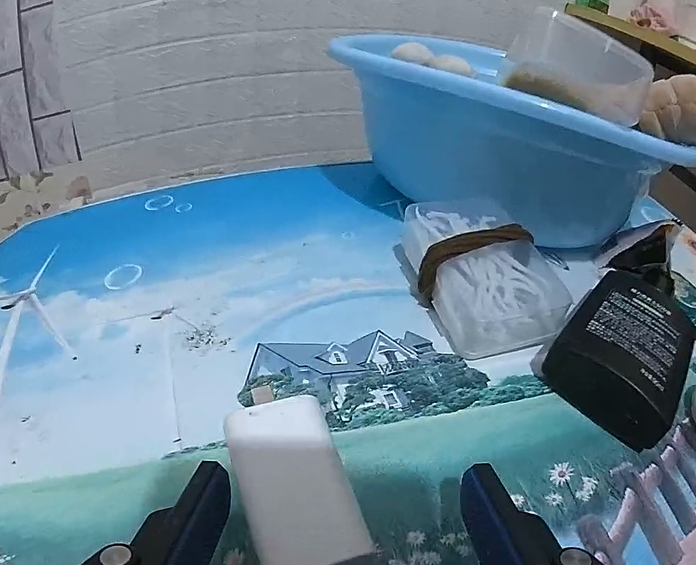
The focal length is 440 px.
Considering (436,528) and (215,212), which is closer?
(436,528)

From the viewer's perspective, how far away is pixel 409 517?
118 millimetres

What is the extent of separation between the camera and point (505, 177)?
20.6 cm

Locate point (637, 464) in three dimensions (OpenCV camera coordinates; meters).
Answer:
(0.114, 0.066, 0.133)

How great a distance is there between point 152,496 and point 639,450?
0.593 ft

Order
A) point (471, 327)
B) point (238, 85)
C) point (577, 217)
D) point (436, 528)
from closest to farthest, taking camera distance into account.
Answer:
point (436, 528), point (471, 327), point (577, 217), point (238, 85)

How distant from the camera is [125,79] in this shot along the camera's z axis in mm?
562

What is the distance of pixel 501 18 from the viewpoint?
26.34 inches

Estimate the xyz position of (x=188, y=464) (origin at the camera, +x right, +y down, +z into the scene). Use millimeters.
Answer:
(-53, 58, 128)

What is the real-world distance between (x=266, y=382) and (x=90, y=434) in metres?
0.07

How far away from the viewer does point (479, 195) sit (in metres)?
0.22

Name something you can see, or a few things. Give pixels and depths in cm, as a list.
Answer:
- table (69, 334): 17.2 cm
- blue basin (491, 141): 19.4 cm

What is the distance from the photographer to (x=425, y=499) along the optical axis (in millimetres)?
123

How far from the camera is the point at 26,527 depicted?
0.329 ft

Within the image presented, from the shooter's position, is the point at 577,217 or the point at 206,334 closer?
the point at 206,334

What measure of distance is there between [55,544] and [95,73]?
66.6cm

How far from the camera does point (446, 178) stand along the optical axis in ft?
0.74

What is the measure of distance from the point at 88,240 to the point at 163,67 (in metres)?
0.47
